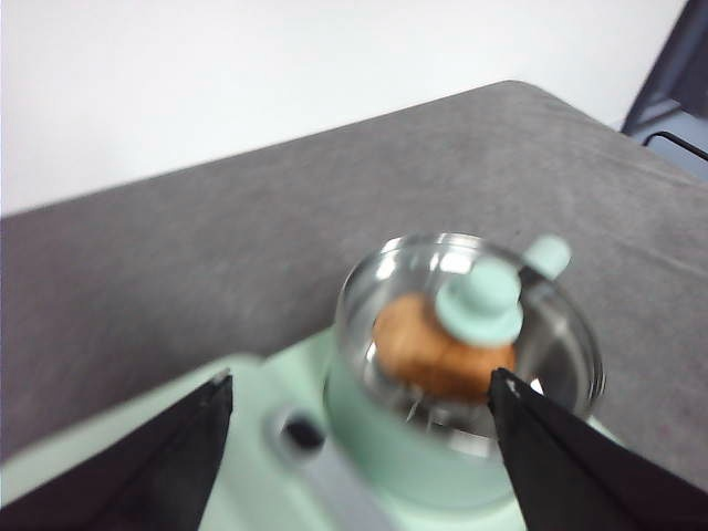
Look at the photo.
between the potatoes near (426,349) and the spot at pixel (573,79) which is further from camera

The spot at pixel (573,79) is more distant.

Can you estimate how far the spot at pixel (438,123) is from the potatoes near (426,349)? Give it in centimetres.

The distance is about 54.8 cm.

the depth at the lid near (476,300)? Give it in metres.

Depth: 0.269 m.

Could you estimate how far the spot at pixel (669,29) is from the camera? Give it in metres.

Around 1.239 m.

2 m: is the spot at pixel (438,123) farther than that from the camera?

nope

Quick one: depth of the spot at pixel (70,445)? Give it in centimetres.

26.7 cm, roughly.

